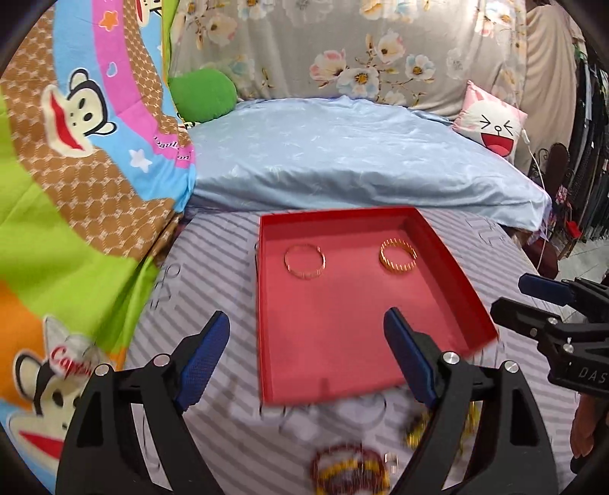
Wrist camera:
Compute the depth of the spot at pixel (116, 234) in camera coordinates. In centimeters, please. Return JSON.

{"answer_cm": 28}

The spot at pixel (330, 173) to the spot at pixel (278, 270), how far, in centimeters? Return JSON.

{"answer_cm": 25}

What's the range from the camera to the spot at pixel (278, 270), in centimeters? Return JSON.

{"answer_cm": 31}

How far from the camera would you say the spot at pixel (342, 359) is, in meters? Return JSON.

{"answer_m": 0.22}

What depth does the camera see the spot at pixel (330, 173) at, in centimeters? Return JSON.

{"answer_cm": 45}

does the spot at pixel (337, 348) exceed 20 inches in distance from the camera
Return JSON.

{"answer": false}

